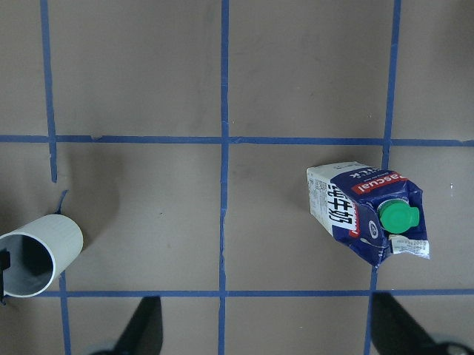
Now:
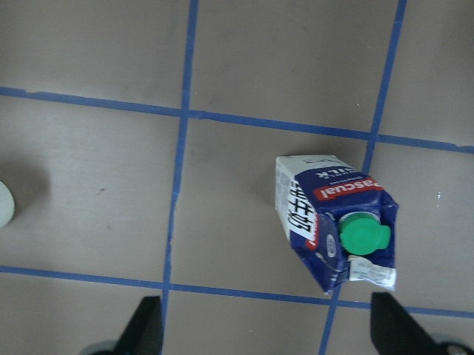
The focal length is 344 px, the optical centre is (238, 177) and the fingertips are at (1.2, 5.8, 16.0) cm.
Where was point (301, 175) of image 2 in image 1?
[336, 178]
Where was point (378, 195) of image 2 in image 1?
[405, 185]
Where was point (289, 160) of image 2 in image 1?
[319, 169]
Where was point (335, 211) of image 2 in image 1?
[373, 200]
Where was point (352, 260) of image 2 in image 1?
[392, 239]
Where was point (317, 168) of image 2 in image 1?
[349, 171]
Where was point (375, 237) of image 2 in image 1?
[408, 216]
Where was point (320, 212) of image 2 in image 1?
[361, 203]
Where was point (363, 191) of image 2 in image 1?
[392, 183]
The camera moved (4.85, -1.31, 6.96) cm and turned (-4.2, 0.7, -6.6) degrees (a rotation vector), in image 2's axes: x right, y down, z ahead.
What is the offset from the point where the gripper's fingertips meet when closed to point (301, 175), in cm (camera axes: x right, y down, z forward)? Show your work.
In image 1: (336, 178)
Lens distortion: small
Corrected for the turn = (336, 178) rotated by (4.2, -0.7, 6.6) degrees = (332, 164)
Shift in x = 332 - 301 = 31 px
Pixels from centre = 332 - 238 = 94 px
Depth = (focal length * move right - pixels from centre * move ahead) / shift = (344 * 4.85 - 94 * 6.96) / 31 = (1668.4 - 654.24) / 31 = 1014.16 / 31 = 32.7 cm
Right of the camera = (x - centre x) * depth / focal length = (301 - 238) * 32.7 / 344 = 6.0 cm
Down from the camera = (y - centre y) * depth / focal length = (175 - 177) * 32.7 / 344 = -0.2 cm
From the fingertips = (right, down, depth) - fingertips = (6.0, -0.2, 32.7) - (1.2, 5.8, 16.0) = (4.8, -6.0, 16.7) cm
Would the fingertips close on that exact spot? no
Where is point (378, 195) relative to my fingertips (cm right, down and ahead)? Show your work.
In image 1: (405, 185)
Lens distortion: small
Corrected for the turn = (405, 185) rotated by (4.2, -0.7, 6.6) degrees = (399, 179)
Shift in x = 399 - 378 = 21 px
Pixels from centre = 399 - 238 = 161 px
Depth = (focal length * move right - pixels from centre * move ahead) / shift = (344 * 4.85 - 161 * 6.96) / 21 = (1668.4 - 1120.56) / 21 = 547.84 / 21 = 26.1 cm
Right of the camera = (x - centre x) * depth / focal length = (378 - 238) * 26.1 / 344 = 10.6 cm
Down from the camera = (y - centre y) * depth / focal length = (195 - 177) * 26.1 / 344 = 1.4 cm
From the fingertips = (right, down, depth) - fingertips = (10.6, 1.4, 26.1) - (1.2, 5.8, 16.0) = (9.4, -4.4, 10.1) cm
Would the fingertips close on that exact spot? no
